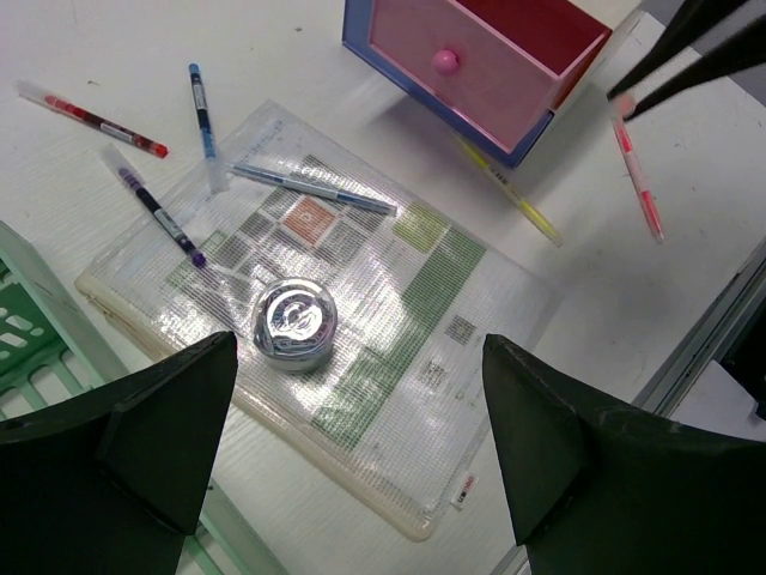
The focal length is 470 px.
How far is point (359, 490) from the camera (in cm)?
33.3
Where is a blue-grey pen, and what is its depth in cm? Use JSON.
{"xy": [314, 187], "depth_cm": 40.6}
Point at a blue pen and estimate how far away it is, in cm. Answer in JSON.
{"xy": [201, 108], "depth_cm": 42.2}
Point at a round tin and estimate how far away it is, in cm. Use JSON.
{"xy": [296, 321], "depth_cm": 32.5}
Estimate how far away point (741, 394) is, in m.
0.40
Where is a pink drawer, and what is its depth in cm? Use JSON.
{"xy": [473, 72], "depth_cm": 33.2}
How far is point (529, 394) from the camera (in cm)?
10.3
